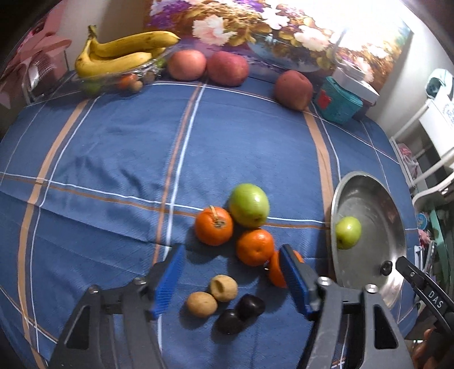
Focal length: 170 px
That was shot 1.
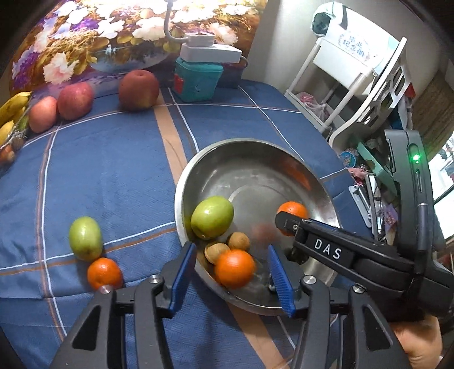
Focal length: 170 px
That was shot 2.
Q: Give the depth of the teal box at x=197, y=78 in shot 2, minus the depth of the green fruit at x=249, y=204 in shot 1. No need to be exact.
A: 104 millimeters
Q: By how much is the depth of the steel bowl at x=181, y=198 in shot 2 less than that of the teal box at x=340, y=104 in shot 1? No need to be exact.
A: 94 millimeters
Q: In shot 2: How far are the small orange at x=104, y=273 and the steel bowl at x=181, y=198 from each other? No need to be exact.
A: 103 millimeters
